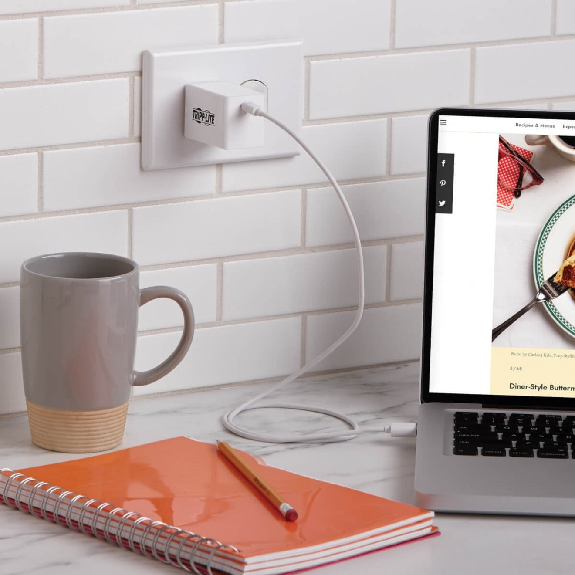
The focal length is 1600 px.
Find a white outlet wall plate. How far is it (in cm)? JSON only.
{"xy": [209, 69], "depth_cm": 104.0}
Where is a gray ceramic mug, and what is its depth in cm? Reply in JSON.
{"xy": [86, 346], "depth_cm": 94.9}
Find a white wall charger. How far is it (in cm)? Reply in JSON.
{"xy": [223, 115], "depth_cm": 101.0}
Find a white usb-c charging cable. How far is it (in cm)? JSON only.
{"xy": [319, 358], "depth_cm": 109.6}
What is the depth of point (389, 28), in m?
1.107
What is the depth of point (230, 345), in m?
1.098
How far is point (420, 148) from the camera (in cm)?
113.7
